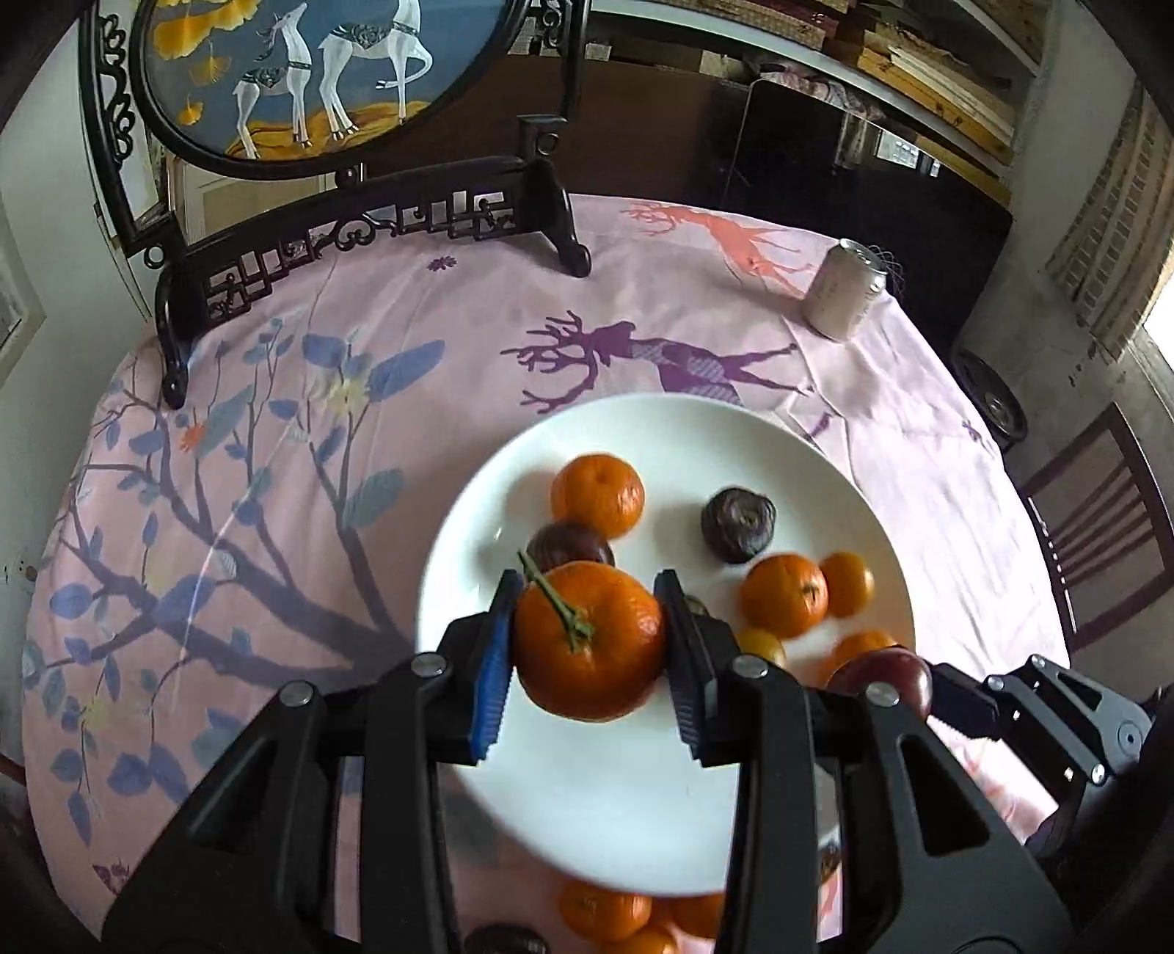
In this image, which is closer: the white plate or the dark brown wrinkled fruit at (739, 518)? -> The white plate
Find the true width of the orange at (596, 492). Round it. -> ~4 cm
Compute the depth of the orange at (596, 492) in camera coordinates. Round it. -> ~20 cm
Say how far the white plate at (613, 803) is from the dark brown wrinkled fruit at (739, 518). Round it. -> ~15 cm
